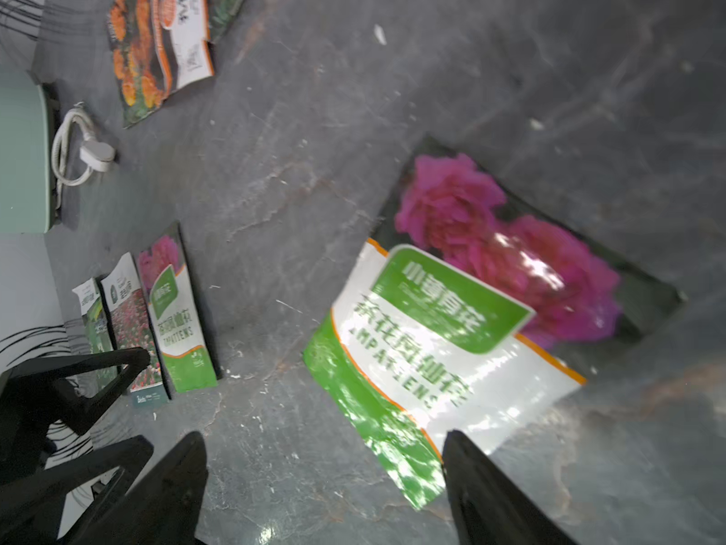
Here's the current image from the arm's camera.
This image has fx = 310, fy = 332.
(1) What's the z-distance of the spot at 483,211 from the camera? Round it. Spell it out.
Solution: thirteen centimetres
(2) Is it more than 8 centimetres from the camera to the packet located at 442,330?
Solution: yes
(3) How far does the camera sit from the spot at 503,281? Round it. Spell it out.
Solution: thirteen centimetres
